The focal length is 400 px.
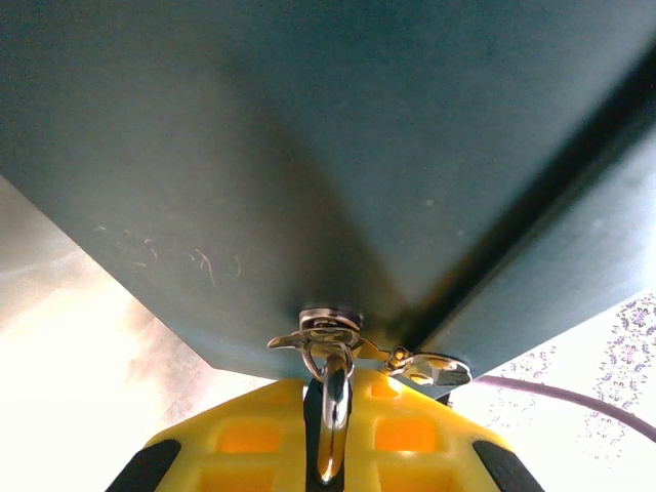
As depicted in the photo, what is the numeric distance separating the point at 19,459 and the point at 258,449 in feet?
0.221

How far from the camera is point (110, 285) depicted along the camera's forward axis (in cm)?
10.8

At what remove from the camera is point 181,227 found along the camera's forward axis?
0.200 ft

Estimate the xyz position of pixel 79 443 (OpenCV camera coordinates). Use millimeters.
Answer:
(-71, 57, 117)

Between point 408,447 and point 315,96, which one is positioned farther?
point 408,447

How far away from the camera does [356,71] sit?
3.7 cm

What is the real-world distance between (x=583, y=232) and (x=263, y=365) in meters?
0.085

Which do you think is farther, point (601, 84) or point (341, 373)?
point (341, 373)

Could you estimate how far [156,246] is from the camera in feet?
0.220

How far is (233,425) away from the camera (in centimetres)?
7.0

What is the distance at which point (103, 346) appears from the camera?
0.113 metres

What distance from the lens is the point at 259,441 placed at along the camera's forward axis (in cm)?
7.1

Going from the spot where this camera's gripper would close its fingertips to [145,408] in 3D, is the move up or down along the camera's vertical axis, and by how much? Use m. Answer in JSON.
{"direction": "down", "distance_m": 0.026}

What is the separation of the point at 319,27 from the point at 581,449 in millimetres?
786

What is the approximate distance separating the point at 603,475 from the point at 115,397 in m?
0.762

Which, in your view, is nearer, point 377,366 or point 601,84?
point 601,84

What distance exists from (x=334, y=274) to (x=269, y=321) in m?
0.026

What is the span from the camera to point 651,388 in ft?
1.997

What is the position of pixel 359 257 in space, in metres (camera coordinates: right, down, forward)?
(0.006, 0.001, 0.059)

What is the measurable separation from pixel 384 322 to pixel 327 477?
0.088 feet

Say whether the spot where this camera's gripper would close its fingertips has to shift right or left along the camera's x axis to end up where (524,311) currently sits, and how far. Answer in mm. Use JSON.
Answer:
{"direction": "right", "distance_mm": 31}

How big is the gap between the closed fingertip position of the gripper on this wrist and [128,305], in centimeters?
6.6

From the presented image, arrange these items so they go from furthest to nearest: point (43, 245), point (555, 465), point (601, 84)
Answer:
point (555, 465) → point (43, 245) → point (601, 84)

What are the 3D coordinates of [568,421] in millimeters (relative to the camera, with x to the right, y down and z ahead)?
(387, 270, 624)

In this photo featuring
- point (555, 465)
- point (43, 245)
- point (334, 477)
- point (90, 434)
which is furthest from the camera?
point (555, 465)

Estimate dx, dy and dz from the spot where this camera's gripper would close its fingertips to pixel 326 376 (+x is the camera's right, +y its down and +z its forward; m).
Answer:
(0.000, -0.012, -0.025)

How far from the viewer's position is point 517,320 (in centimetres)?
6.5
